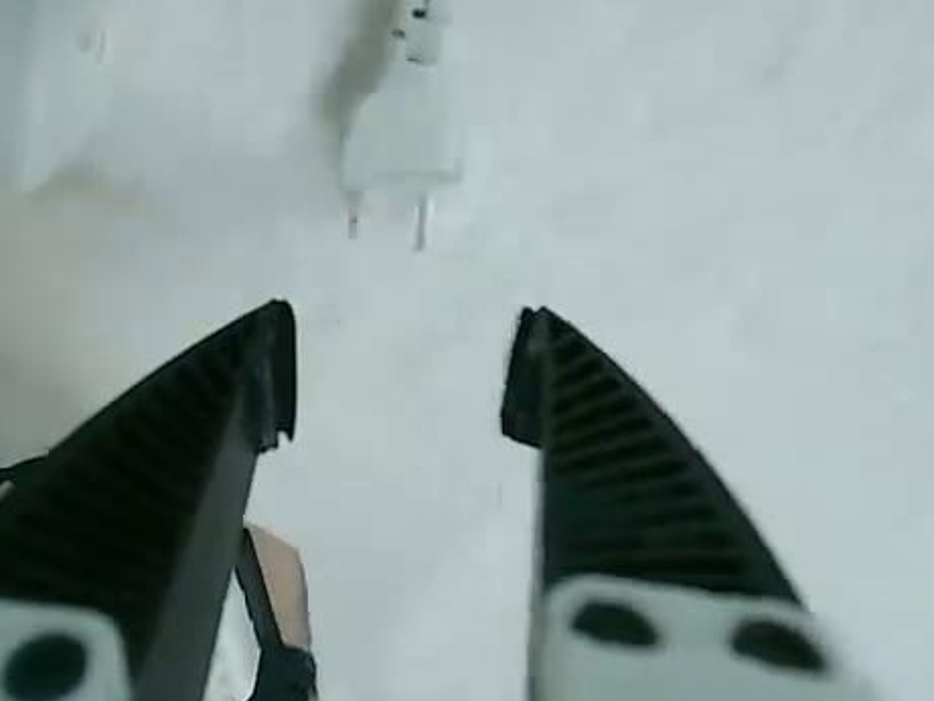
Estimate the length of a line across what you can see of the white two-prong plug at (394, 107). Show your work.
Physical size: about 1.7 cm
Opposite edges: (361, 107), (454, 107)
Size in the image = 454 - 361 = 93 px
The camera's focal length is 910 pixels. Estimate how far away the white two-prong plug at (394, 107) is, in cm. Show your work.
Depth = focal length * physical size / size in the image = 910 * 1.7 / 93 = 16.6 cm
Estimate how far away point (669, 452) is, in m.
0.098
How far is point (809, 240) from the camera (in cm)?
17.0
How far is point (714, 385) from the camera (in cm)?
19.4
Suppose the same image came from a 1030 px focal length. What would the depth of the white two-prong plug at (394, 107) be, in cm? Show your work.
Depth = focal length * physical size / size in the image = 1030 * 1.7 / 93 = 18.8 cm
